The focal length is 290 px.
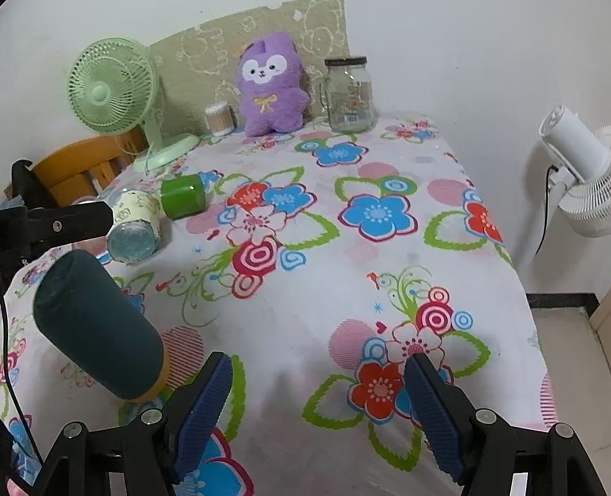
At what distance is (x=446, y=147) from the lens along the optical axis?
418 millimetres

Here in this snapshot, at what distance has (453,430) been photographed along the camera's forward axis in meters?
0.062

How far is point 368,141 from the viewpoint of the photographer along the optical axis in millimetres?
460

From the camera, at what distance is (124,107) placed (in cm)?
44.3

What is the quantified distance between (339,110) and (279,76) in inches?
5.65

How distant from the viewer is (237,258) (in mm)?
278

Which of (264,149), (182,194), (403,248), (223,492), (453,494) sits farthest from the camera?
(264,149)

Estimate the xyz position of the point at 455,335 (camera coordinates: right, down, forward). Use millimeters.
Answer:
(105, 59, 179)

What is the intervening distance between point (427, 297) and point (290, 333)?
0.107 m

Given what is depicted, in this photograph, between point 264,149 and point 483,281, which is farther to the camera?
point 264,149

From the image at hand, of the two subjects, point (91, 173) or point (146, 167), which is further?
point (91, 173)

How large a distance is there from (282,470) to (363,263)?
0.173 meters

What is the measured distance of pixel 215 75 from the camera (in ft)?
1.915

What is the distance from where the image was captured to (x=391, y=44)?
0.489 meters

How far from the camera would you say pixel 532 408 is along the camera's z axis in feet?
0.406

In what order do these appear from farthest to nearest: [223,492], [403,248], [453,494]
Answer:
1. [403,248]
2. [223,492]
3. [453,494]

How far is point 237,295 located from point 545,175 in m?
0.810

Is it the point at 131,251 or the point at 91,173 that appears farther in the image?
the point at 91,173

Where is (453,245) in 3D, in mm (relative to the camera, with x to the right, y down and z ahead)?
(136, -5, 248)

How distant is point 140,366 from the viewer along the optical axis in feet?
0.531

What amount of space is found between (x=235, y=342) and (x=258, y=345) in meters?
0.019

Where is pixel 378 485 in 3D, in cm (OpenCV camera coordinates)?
(3.9, 12.7, 11.6)

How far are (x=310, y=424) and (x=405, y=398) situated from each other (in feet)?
0.196
